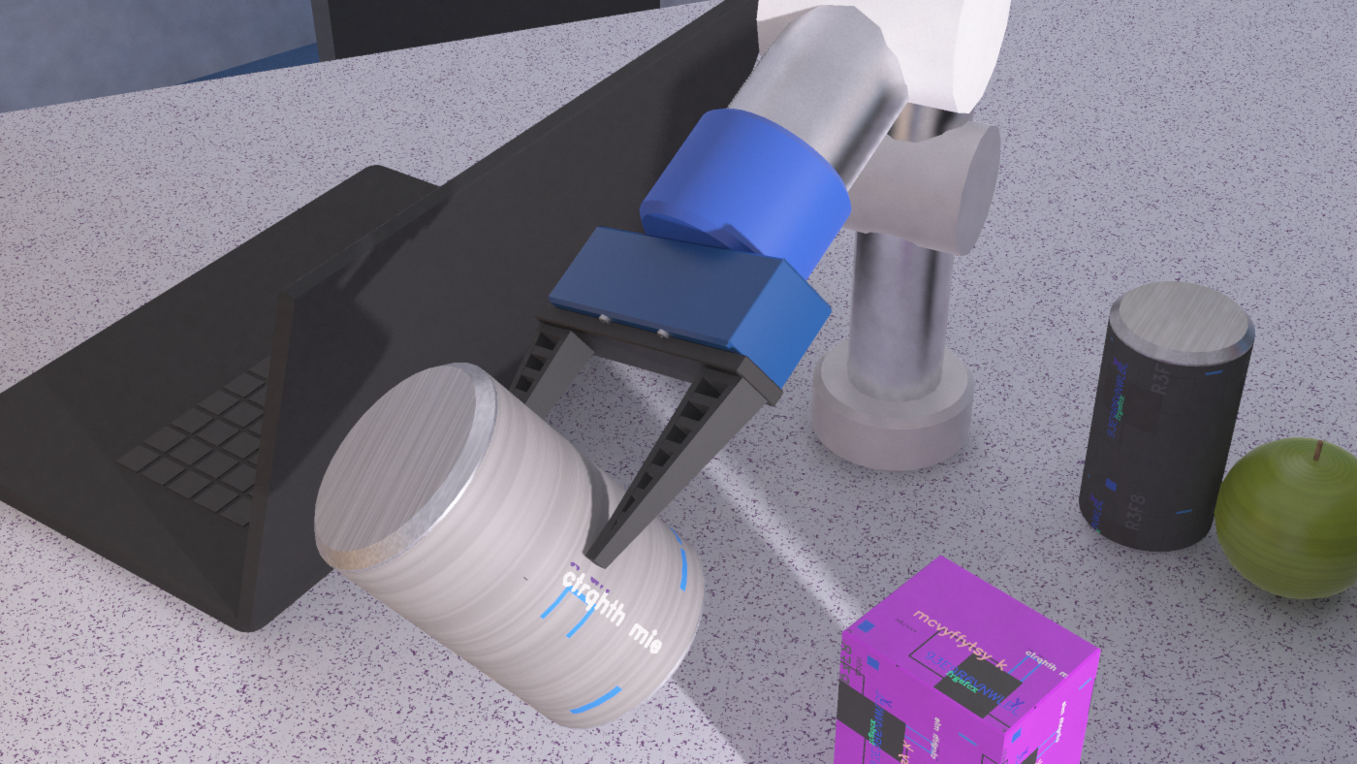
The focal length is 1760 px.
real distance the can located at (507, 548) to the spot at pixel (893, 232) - 0.39 meters
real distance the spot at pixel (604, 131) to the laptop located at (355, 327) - 0.17 meters
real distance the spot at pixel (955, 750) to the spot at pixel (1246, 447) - 0.38 meters
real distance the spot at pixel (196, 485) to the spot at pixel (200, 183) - 0.33 meters
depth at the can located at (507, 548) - 0.51 meters
